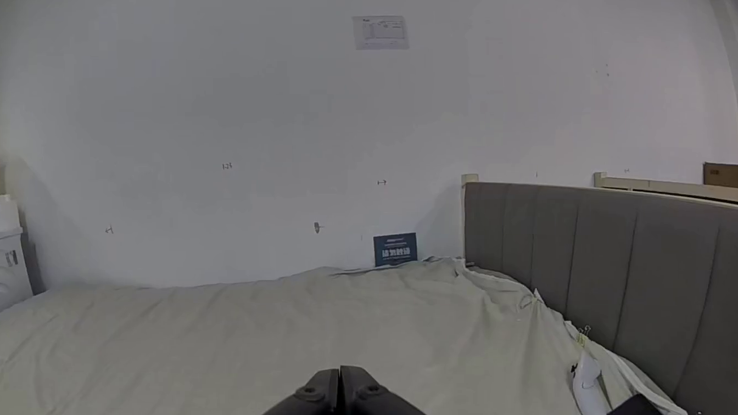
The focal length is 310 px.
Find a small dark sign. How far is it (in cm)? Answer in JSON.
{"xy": [390, 248], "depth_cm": 126.2}
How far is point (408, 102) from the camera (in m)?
1.165
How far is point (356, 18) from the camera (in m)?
1.090
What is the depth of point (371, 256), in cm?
126.3
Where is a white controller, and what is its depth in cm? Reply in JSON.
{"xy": [588, 394], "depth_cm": 33.3}
